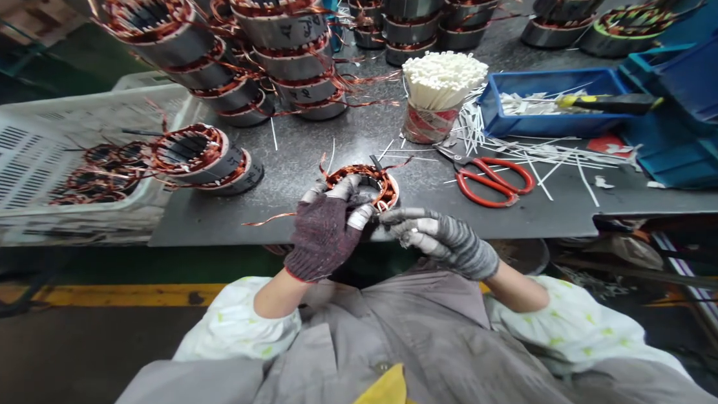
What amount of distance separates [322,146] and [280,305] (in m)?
0.343

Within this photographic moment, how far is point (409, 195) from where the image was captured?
35.0 centimetres

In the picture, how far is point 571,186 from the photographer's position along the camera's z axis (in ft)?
1.094

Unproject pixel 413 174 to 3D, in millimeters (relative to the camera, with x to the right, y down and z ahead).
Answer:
(98, -66, 365)

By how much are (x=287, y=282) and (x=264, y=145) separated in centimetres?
35.5

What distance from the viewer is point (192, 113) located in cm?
46.1

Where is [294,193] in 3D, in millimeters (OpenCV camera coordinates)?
(-117, -22, 372)

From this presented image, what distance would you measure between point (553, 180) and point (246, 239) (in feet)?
1.750

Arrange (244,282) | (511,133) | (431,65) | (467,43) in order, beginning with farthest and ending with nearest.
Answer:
1. (467,43)
2. (511,133)
3. (244,282)
4. (431,65)

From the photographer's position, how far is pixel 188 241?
36.3 centimetres

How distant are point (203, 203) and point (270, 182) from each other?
0.133 m

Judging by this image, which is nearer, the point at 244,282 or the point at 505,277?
the point at 505,277

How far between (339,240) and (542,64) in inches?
26.21

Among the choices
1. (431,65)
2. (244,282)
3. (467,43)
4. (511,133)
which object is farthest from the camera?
(467,43)

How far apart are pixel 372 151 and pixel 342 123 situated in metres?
0.117

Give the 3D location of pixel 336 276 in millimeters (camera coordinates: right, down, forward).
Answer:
(-123, 525, 1158)

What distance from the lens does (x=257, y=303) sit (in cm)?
25.5

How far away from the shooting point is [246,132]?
44.4 cm

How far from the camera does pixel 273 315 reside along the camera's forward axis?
25.2 centimetres

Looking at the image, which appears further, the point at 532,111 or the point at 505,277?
the point at 532,111

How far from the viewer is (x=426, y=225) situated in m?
0.227

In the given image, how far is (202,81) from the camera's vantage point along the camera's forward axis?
33.0cm

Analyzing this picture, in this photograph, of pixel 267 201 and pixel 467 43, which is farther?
pixel 467 43
